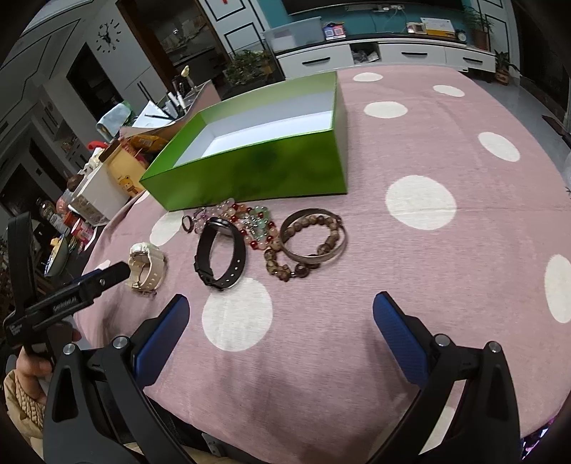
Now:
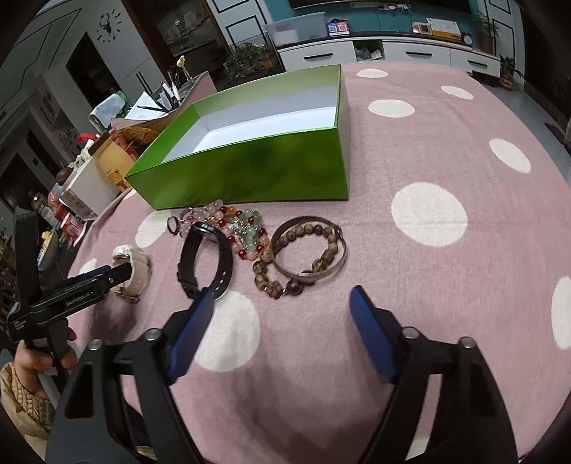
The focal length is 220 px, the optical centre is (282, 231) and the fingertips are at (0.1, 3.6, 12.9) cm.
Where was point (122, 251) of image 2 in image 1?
[140, 248]
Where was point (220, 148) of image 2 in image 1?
[227, 152]
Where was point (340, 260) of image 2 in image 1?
[341, 245]
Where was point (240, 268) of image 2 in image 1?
[252, 257]
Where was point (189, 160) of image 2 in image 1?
[199, 164]
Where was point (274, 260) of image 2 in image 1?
[283, 247]
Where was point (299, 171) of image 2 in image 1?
[301, 170]
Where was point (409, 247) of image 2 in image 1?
[402, 232]
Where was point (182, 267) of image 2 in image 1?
[199, 258]
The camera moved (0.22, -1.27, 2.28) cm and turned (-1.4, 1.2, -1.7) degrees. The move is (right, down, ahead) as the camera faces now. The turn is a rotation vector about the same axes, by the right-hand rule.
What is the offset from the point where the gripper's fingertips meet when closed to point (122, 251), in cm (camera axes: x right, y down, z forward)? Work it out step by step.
In image 1: (140, 248)
Lens distortion: too large to triangulate
Estimated depth: about 20.1 cm
Right of the camera: about -18.1 cm
Down from the camera: about 2.2 cm
Offset = (right, down, depth) - fingertips = (-18.1, 2.2, 20.1) - (0.1, 3.6, 12.9) = (-18.2, -1.4, 7.2) cm
Would closing now pinch that exact spot? no
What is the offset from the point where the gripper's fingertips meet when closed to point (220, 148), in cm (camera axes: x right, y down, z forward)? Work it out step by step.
In image 1: (227, 152)
Lens distortion: small
With the camera's turn undone = (227, 152) rotated by (1.4, -1.2, 1.7) degrees = (224, 144)
Disparity in x = 224 - 220 = 4 px, too small to triangulate
Estimated depth: about 16.8 cm
Right of the camera: about -5.2 cm
Down from the camera: about -6.9 cm
Offset = (right, down, depth) - fingertips = (-5.2, -6.9, 16.8) - (0.1, 3.6, 12.9) = (-5.3, -10.5, 3.9) cm
Would closing now pinch that exact spot? no
